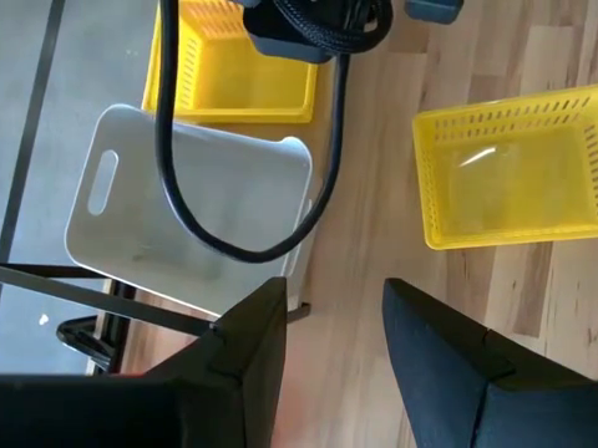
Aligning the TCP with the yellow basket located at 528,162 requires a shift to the right.
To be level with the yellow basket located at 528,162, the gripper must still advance 25.3 cm.
